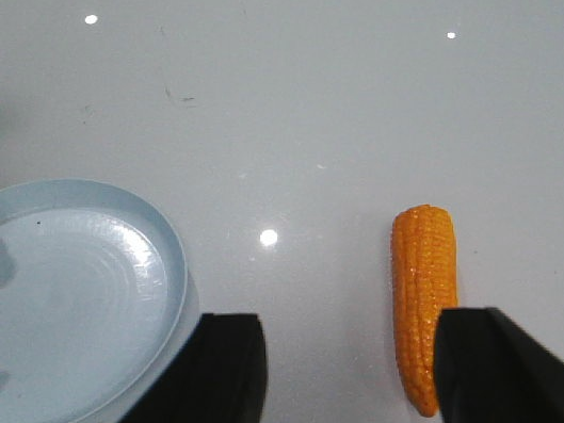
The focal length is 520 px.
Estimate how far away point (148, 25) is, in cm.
54.8
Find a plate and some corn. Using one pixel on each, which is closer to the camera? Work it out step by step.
Plate: at (93, 266), depth ≈ 38.6 cm
Corn: at (422, 236), depth ≈ 34.6 cm
Comparison: 34.6 < 38.6
Closer to the camera: corn
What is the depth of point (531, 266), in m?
0.379
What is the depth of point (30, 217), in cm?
41.2
